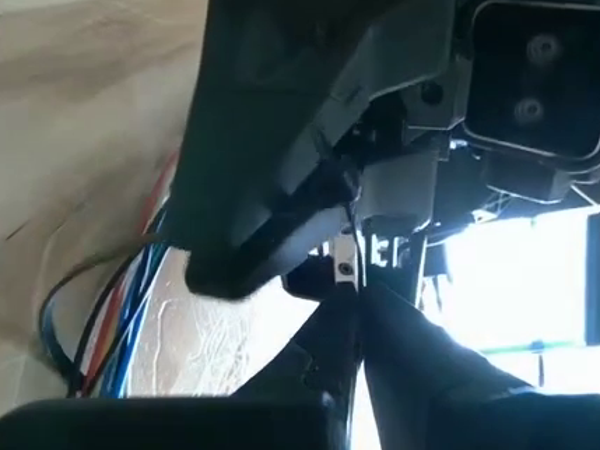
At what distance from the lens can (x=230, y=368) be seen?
0.722ft

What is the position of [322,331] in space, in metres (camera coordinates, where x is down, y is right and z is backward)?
(0.018, 0.004, -0.076)

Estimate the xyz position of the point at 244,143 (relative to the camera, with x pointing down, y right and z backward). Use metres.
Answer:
(-0.014, -0.009, -0.078)

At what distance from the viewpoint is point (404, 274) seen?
0.17 metres

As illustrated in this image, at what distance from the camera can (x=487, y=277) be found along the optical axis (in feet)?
7.27

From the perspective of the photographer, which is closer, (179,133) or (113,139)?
(113,139)

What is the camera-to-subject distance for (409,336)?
0.07m

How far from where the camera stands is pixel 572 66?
0.12 m

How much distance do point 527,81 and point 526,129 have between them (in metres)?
0.01

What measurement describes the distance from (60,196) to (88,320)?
39 mm

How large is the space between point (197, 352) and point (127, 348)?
44 millimetres

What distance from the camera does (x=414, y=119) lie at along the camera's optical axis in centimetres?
13.5

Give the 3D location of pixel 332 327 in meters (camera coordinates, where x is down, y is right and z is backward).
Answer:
(0.018, 0.006, -0.078)

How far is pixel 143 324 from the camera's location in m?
0.17

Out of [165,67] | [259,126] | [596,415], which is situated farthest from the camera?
[165,67]

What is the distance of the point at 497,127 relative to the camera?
0.14 meters

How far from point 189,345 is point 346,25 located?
0.478 ft

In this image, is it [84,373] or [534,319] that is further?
[534,319]

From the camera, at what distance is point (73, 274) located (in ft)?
0.46

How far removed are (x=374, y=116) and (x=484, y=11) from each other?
4.2 cm

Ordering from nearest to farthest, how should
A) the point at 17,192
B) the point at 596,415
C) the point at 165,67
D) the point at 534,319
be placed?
the point at 596,415 → the point at 17,192 → the point at 165,67 → the point at 534,319

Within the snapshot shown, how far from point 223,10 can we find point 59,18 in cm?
8.8

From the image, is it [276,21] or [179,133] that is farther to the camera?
[179,133]
